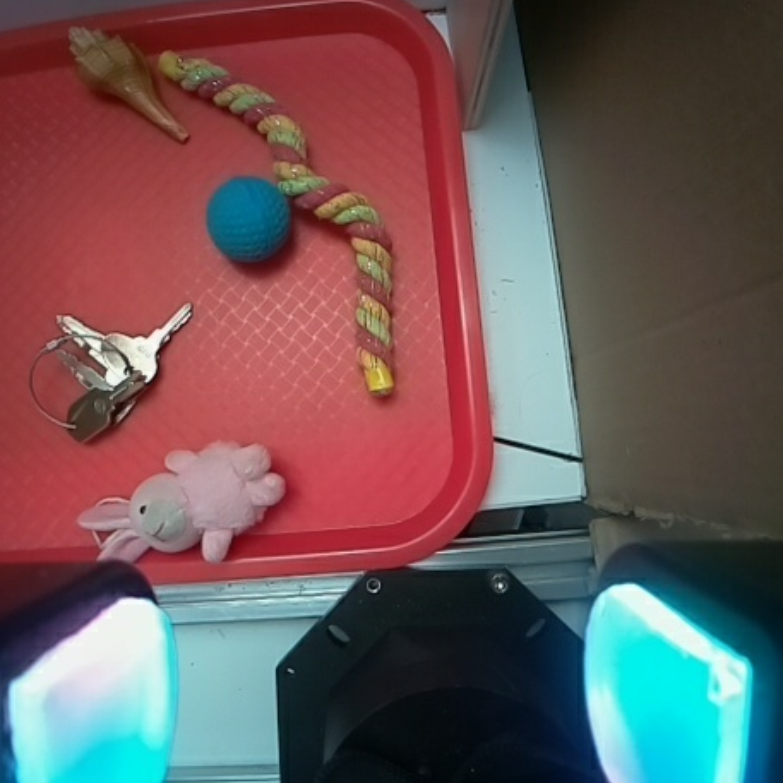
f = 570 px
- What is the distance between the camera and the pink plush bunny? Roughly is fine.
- 0.27 m
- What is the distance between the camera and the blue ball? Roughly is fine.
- 0.27 m
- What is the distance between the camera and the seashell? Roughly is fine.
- 0.29 m
